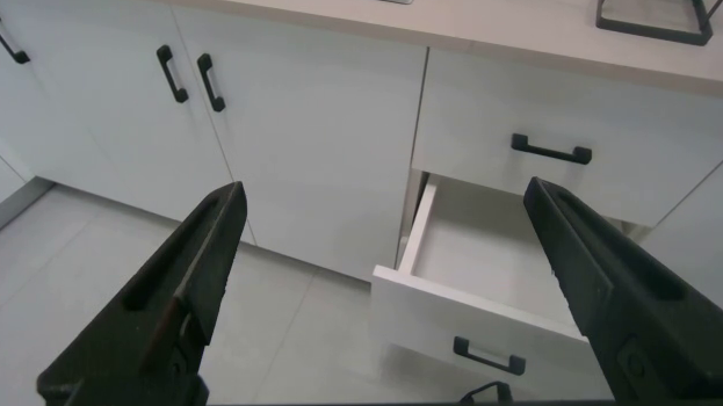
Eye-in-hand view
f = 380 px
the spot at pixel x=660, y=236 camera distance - 58.1 cm
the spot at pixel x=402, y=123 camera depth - 58.2 cm
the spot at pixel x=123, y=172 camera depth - 96.5 cm
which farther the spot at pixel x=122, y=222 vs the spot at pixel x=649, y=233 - the spot at pixel x=122, y=222
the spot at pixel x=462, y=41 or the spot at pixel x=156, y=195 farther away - the spot at pixel x=156, y=195
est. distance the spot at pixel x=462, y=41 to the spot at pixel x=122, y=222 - 118.1 cm
